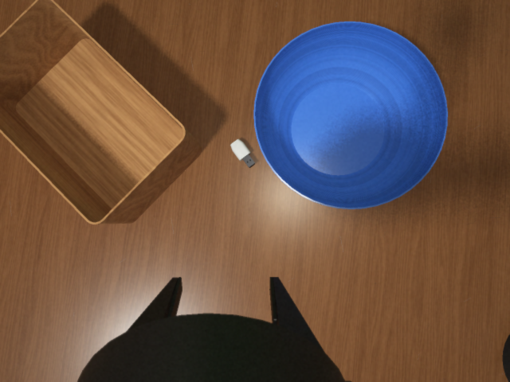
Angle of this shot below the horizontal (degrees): 85
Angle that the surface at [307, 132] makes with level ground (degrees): 0
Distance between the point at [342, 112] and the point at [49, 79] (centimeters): 32.6
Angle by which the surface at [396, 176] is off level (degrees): 55
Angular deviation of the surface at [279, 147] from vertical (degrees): 44
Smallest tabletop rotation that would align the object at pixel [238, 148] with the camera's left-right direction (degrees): 54
